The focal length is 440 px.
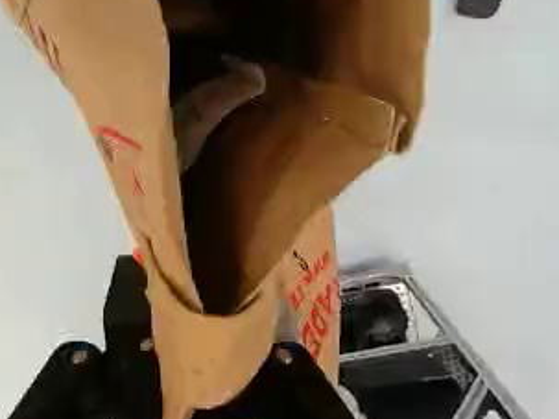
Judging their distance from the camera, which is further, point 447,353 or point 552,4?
point 552,4

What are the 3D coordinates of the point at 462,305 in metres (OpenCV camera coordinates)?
(0.413, 0.220, 1.178)

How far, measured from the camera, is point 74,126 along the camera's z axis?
0.922m

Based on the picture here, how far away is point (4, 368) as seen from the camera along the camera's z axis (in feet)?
3.650

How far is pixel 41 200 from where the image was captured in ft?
3.181

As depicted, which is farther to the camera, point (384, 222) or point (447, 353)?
point (384, 222)

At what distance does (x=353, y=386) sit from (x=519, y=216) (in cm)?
57.4

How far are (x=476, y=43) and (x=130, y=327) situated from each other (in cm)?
101.7

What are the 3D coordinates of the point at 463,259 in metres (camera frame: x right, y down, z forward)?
(0.406, 0.108, 1.136)

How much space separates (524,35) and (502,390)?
67.9cm

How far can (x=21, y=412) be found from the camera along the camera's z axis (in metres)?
0.101

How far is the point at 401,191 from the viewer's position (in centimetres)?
106.3

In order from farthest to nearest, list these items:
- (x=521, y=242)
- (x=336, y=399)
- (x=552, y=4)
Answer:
(x=521, y=242) > (x=552, y=4) > (x=336, y=399)

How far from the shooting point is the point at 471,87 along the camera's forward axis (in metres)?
0.998

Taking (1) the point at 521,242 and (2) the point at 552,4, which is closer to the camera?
(2) the point at 552,4

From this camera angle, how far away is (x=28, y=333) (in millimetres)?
1085

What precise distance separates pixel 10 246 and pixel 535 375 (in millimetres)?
1335

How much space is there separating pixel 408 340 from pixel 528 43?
65.7 cm

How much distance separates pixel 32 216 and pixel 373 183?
808mm

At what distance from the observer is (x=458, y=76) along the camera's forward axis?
986mm

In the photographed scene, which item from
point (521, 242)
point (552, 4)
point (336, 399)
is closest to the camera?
point (336, 399)

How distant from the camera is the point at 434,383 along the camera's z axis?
32.13 inches

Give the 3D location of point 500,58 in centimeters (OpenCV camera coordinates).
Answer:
(43.9, -31.1, 98.4)
